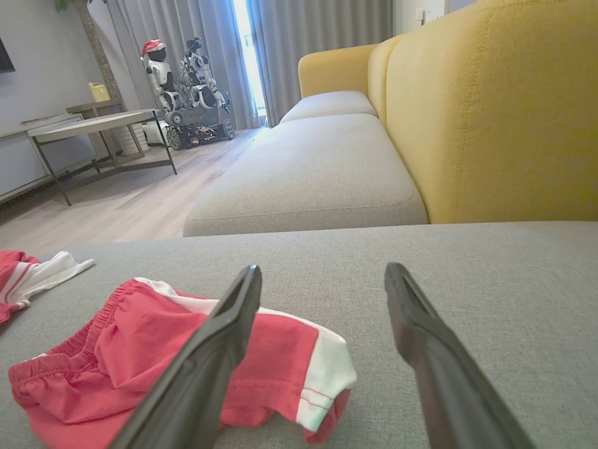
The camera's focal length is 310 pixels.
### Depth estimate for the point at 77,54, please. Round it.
Approx. 312 centimetres.

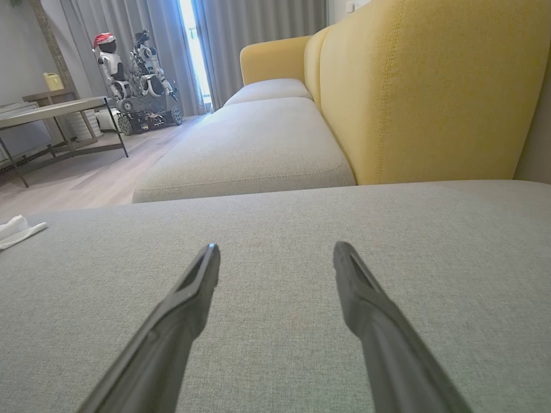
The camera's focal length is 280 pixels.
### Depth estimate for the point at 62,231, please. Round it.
Approx. 44 centimetres.

